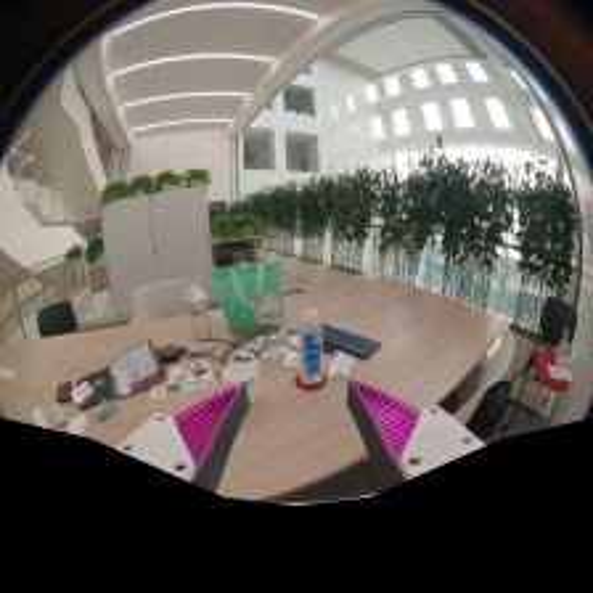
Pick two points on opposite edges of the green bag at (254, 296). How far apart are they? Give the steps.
Real size: about 23.8 cm
Opposite edges: (221, 301), (281, 293)
Apparent size = sqrt((281 - 221)^2 + (301 - 293)^2) = 61 px
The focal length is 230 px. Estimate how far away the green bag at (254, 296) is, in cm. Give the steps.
Depth = focal length * real size / apparent size = 230 * 23.8 / 61 = 89.7 cm
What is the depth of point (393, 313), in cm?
103.2
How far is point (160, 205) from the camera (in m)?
2.365
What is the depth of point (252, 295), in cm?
87.2
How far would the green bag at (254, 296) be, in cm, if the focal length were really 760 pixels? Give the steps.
Depth = focal length * real size / apparent size = 760 * 23.8 / 61 = 296.5 cm
